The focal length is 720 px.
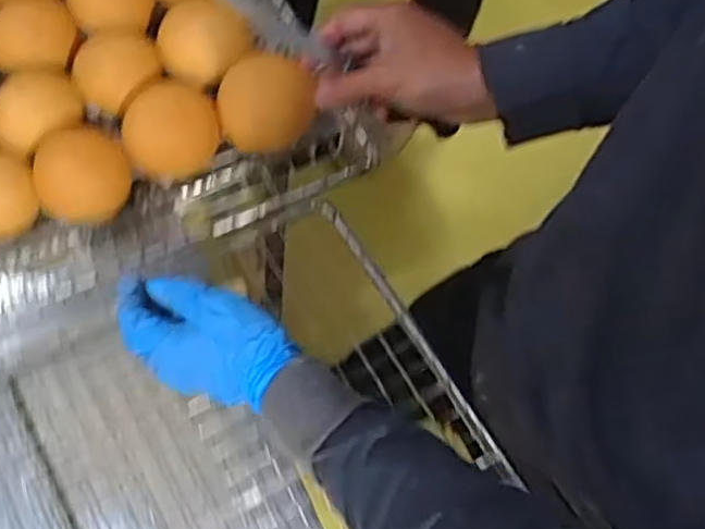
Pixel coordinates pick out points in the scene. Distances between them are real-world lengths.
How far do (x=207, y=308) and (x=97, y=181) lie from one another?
0.552 feet

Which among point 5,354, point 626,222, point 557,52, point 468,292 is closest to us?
point 626,222

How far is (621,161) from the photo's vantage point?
430mm

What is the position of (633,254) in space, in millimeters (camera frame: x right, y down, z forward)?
(137, -5, 403)

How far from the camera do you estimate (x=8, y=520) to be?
49.5 centimetres

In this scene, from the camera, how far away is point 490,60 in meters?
0.496

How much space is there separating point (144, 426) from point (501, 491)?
0.255m

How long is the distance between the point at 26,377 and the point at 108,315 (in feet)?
0.264

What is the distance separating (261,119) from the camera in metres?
0.585

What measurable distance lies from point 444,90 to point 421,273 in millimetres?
889

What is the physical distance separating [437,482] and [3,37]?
0.509 metres

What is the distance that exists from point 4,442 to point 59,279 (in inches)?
5.36

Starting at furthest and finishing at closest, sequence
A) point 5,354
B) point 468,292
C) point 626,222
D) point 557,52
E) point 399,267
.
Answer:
point 399,267 > point 468,292 > point 5,354 > point 557,52 > point 626,222

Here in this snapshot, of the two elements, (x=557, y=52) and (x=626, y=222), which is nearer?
(x=626, y=222)

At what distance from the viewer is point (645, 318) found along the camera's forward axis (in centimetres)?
38.3

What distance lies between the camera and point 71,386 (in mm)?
520

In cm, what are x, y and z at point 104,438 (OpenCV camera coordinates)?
(-18.4, 13.0, 51.1)

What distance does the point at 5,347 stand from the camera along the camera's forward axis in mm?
540

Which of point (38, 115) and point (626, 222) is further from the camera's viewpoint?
point (38, 115)

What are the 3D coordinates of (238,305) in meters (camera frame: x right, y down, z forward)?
(-0.074, 0.026, 0.462)

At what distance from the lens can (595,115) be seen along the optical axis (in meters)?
0.504

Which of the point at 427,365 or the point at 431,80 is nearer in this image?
the point at 431,80

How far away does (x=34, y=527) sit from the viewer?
490 millimetres
